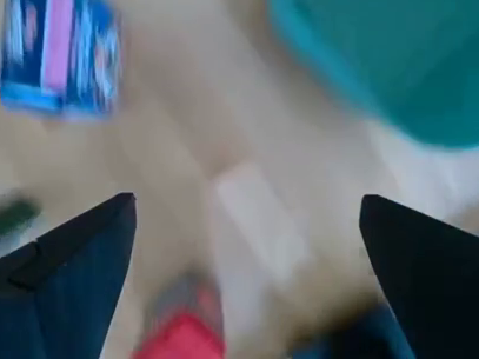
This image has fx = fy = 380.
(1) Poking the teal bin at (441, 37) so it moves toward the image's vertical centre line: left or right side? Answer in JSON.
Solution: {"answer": "right"}
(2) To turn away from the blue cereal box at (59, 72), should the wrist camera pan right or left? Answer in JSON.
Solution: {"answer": "right"}
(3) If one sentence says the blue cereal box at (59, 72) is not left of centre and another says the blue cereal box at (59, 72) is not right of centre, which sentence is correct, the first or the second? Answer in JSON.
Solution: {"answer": "the second"}
